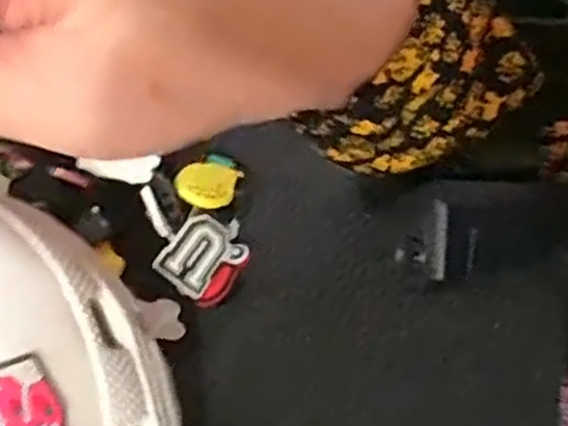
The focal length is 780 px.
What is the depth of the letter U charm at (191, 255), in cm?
26.9
